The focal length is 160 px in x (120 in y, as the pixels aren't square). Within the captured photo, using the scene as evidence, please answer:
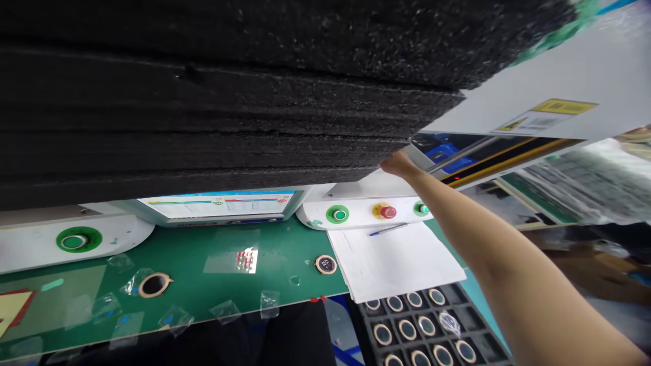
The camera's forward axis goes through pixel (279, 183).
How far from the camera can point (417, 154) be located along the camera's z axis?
1.665 ft

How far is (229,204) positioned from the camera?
272 mm

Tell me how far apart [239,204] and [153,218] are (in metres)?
0.171

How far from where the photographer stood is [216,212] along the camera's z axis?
0.986 ft

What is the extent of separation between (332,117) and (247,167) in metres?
0.070

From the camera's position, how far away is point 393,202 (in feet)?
1.449

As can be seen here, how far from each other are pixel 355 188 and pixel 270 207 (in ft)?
0.758

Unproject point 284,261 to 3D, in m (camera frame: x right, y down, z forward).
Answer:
(0.010, 0.224, 0.353)

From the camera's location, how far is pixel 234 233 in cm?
37.7

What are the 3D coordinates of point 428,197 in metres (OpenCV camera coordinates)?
(0.258, 0.034, 0.283)

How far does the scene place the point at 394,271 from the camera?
14.57 inches

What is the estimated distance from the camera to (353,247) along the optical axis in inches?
15.65

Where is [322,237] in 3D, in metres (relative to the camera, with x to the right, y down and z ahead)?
(0.105, 0.178, 0.401)

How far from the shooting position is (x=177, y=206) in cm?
26.2

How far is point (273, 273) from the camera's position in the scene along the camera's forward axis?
0.334 meters

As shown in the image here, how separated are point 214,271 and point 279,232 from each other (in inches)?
6.44

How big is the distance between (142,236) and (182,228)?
7.0 cm

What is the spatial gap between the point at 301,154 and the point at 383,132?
57mm
